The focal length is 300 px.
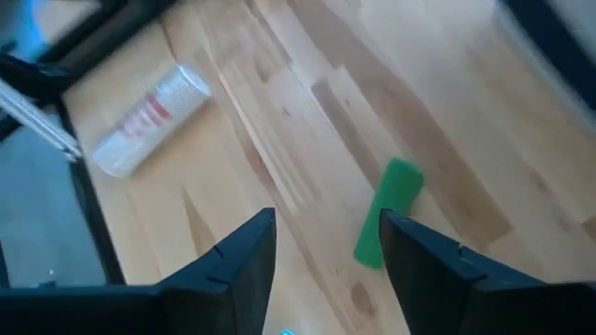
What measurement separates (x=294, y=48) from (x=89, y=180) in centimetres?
33.1

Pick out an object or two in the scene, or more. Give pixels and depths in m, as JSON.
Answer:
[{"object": "green roll", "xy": [395, 193], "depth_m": 0.276}]

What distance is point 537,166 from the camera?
272mm

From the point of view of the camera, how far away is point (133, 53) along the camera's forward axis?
43.1 cm

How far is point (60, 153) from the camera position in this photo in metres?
0.43

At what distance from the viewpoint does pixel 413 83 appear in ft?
1.03

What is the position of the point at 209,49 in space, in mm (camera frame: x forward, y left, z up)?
(394, 124, 155)

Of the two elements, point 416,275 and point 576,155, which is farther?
point 576,155

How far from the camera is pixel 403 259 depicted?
0.280ft

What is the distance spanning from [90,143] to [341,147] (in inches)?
14.08

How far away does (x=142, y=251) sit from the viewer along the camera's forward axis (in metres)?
0.37

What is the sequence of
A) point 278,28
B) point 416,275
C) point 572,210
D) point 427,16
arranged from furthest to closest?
point 278,28, point 427,16, point 572,210, point 416,275

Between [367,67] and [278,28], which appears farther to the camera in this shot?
[278,28]

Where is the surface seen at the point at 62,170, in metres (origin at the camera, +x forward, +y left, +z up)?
(0.428, 0.344, -0.004)

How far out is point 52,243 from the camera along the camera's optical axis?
405mm

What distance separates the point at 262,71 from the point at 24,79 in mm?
332

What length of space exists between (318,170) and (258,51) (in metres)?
0.17

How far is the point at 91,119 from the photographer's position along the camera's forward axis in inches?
17.06
